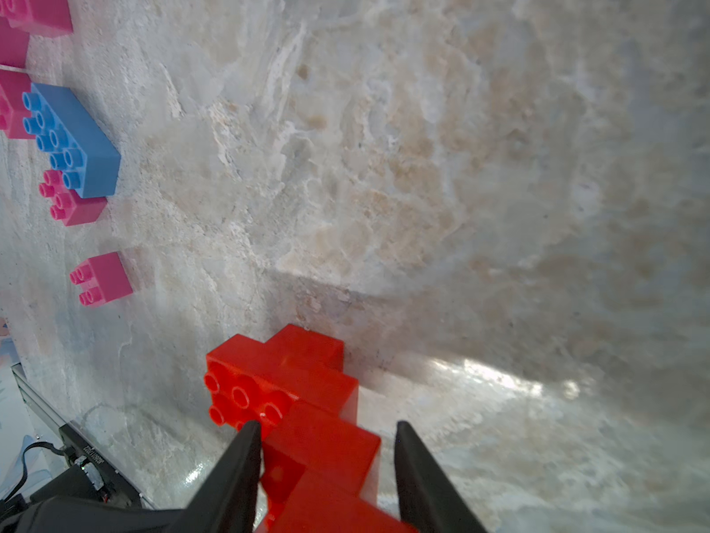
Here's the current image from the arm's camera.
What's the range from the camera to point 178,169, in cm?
15.6 centimeters

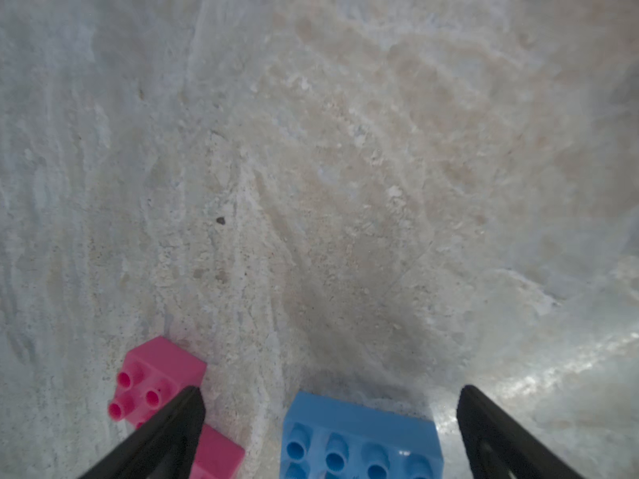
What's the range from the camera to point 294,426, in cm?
11.3 centimeters

